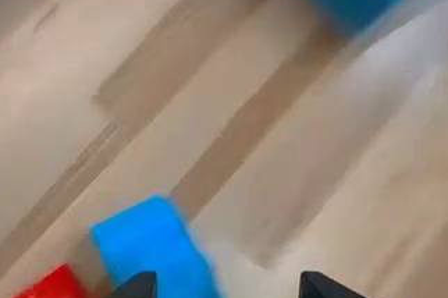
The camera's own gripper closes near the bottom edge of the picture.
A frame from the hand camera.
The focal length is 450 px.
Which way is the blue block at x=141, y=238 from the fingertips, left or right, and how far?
2.8 centimeters left
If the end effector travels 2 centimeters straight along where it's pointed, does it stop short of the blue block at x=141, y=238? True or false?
True
